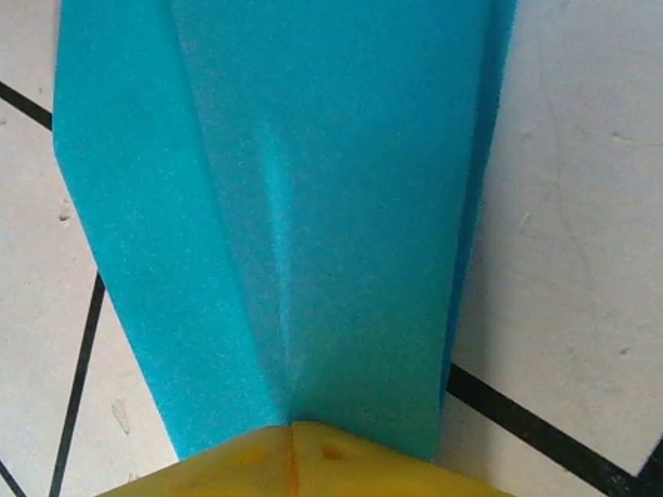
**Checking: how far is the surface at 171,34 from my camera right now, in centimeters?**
10.0 cm.

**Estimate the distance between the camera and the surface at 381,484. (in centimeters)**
7.2 cm.

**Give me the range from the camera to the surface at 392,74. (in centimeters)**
7.7 cm.

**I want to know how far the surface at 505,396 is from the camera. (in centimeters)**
7.7 cm.

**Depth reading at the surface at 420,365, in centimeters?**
8.1 cm.

